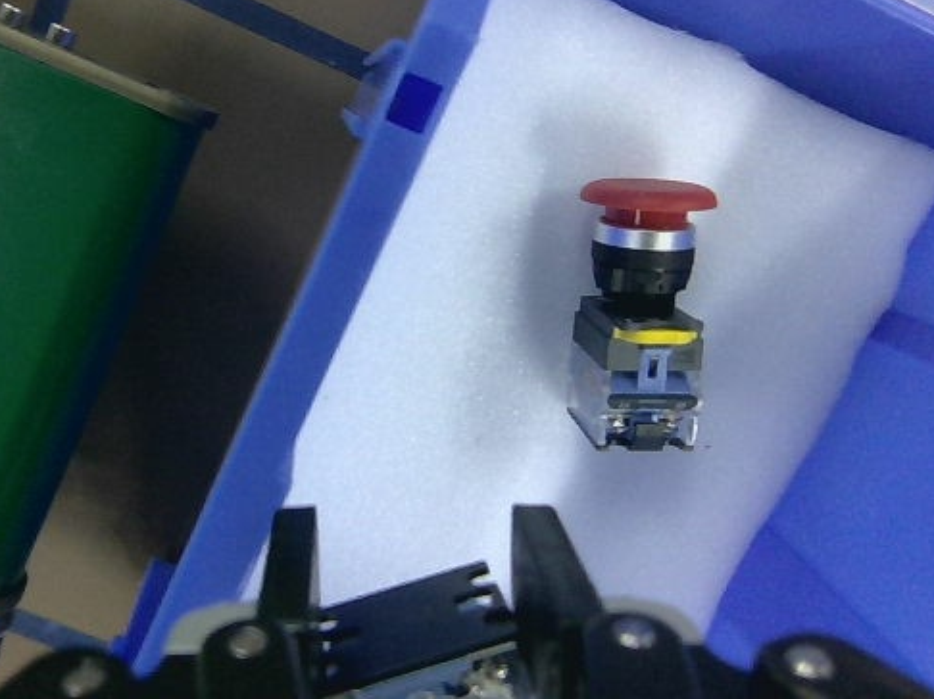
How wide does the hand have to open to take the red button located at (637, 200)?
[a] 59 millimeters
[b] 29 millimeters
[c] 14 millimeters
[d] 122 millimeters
c
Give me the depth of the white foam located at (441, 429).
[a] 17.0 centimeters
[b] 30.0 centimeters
b
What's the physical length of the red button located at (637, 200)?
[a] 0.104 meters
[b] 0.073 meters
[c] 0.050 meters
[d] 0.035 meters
d
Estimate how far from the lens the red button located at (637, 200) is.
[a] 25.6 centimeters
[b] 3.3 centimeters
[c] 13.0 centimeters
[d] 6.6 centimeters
a
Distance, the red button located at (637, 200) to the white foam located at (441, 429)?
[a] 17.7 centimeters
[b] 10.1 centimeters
b
